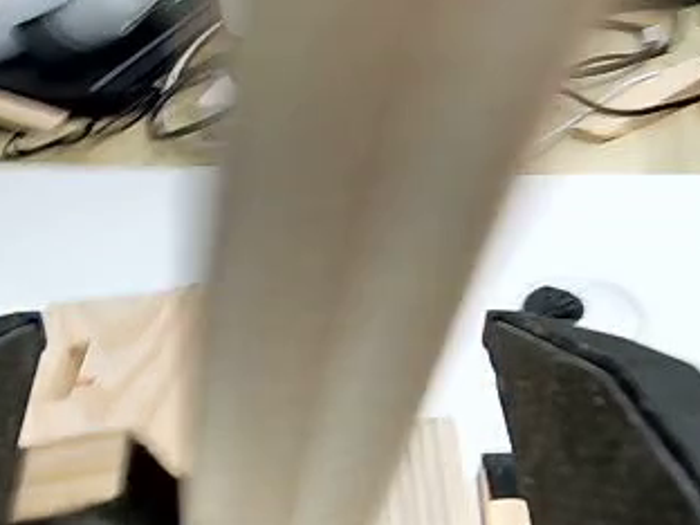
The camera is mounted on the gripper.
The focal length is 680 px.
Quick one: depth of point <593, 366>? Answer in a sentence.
I'd say 7.8 centimetres.
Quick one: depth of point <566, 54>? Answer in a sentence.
I'd say 7.4 centimetres.
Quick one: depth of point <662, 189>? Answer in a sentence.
I'd say 39.0 centimetres.
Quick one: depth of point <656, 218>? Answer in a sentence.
I'd say 37.0 centimetres.
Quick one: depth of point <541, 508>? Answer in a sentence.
I'd say 8.4 centimetres.
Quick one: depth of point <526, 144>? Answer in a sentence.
I'd say 7.7 centimetres.
